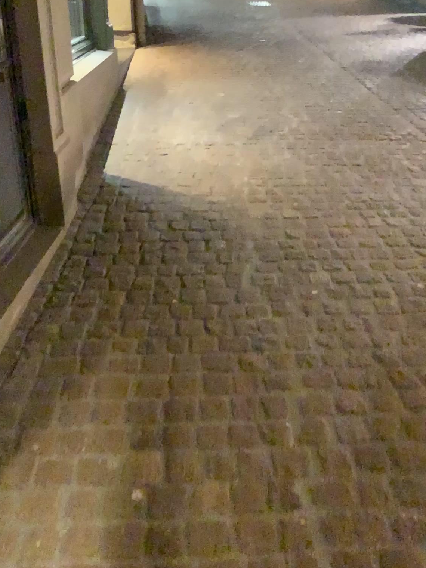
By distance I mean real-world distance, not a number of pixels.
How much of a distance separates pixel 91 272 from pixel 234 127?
2.20 metres

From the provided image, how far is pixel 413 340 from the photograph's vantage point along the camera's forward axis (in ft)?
7.01

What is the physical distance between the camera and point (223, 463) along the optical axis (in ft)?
5.38

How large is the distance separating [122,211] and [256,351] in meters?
1.29

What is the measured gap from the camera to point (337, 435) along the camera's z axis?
1.73 m

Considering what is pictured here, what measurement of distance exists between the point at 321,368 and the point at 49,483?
3.02 ft

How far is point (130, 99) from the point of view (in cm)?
487

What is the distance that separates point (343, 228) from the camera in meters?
2.90

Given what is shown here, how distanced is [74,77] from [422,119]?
271 cm

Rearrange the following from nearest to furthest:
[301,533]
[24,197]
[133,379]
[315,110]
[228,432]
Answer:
1. [301,533]
2. [228,432]
3. [133,379]
4. [24,197]
5. [315,110]

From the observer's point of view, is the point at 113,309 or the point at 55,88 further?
the point at 55,88

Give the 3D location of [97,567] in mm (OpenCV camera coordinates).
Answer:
(-261, 639, 1378)

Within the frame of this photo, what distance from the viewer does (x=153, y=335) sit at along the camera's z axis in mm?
2146

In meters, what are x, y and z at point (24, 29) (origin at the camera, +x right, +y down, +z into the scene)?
(-0.79, -1.06, 2.45)

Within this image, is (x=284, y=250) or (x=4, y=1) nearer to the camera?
(x=4, y=1)

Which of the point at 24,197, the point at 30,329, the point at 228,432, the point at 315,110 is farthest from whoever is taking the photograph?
the point at 315,110

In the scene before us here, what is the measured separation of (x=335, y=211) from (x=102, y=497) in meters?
2.01

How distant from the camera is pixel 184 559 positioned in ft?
4.59

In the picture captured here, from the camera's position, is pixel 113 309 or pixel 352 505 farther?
pixel 113 309

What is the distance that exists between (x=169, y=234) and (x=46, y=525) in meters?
1.59

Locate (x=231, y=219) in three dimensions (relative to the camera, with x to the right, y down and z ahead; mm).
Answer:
(94, -323, 2973)

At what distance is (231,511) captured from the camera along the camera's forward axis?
1512 millimetres

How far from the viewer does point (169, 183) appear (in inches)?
133
